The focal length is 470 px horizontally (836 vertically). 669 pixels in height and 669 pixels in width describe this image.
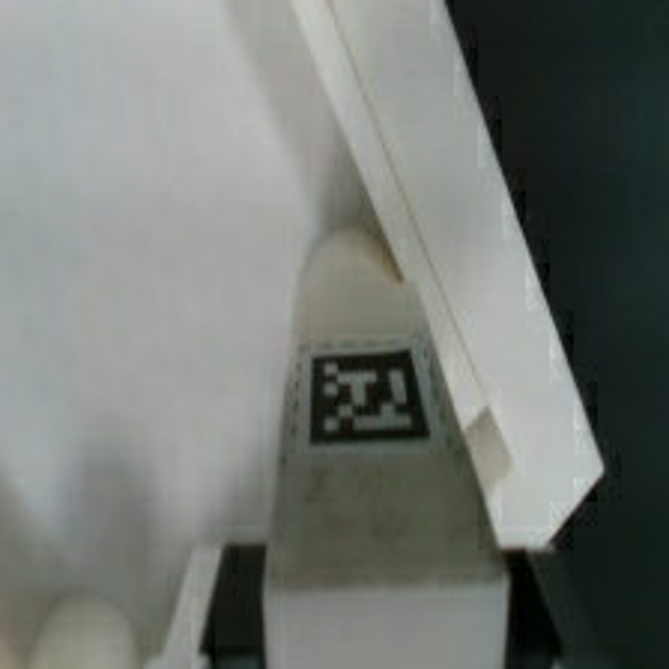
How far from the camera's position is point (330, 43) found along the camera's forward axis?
4.16 inches

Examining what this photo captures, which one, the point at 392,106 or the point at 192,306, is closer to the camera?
the point at 392,106

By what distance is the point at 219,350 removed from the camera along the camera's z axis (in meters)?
0.15

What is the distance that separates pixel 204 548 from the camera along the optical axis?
0.16m

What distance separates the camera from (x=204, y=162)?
13.5cm

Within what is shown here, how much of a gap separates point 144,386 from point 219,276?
0.103ft

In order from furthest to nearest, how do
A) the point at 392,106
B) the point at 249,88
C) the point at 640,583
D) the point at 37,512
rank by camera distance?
the point at 640,583, the point at 37,512, the point at 249,88, the point at 392,106

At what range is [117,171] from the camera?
0.13 m

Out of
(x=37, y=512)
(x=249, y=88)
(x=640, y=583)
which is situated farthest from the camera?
(x=640, y=583)

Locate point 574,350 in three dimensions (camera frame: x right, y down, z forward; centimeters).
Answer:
(7.9, 0.4, 15.8)

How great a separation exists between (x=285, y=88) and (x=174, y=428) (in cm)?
7.0

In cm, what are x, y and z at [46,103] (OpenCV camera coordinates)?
(-7.9, -3.4, 12.8)

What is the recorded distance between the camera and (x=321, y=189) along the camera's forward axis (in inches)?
5.45

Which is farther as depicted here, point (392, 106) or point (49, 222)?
point (49, 222)

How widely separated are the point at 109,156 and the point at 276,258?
0.160 ft

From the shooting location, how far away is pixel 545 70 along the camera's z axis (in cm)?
13.9

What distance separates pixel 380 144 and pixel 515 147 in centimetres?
5.3

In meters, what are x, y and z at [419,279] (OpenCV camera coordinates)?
(0.020, -0.007, 0.119)

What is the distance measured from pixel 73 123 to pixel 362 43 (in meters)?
0.08

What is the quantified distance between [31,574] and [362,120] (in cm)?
13.9

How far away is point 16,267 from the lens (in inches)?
5.39

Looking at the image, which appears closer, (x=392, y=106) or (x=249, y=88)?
(x=392, y=106)

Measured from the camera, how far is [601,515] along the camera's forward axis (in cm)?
17.2
